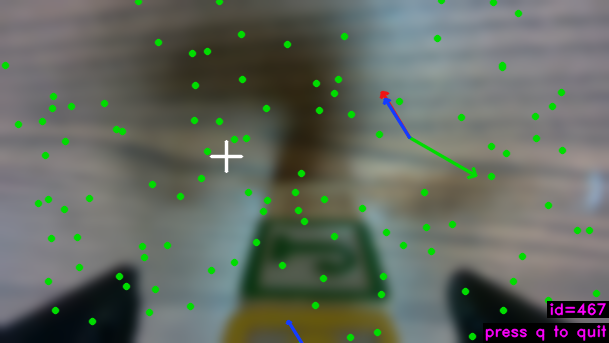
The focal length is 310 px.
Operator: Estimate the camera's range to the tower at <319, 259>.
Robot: 6.9 centimeters
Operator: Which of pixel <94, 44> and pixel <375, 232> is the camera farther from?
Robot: Pixel <375, 232>
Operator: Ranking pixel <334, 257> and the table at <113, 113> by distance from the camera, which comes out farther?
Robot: The table at <113, 113>
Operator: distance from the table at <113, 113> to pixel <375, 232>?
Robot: 10.5 centimeters
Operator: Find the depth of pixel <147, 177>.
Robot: 11.5 centimeters
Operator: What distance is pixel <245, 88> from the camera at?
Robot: 10.2 centimeters
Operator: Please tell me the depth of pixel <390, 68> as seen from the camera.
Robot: 9.9 centimeters
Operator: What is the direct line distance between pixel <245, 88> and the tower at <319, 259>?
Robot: 6.2 centimeters
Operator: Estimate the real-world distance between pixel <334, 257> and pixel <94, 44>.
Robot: 10.0 centimeters
